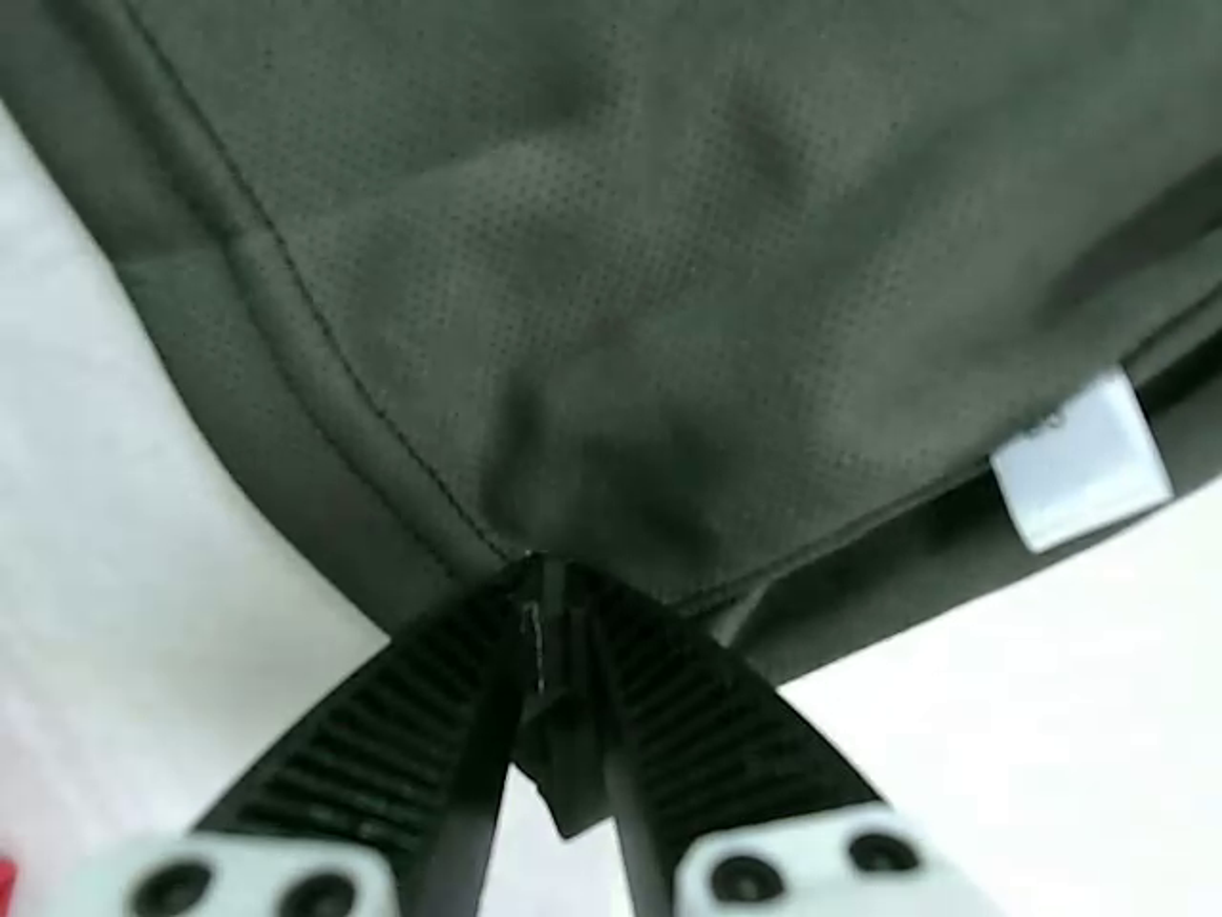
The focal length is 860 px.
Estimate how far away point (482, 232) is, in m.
0.105
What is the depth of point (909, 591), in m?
0.120
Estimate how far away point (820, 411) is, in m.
0.107
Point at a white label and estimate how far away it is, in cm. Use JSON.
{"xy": [1079, 461], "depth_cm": 11.0}
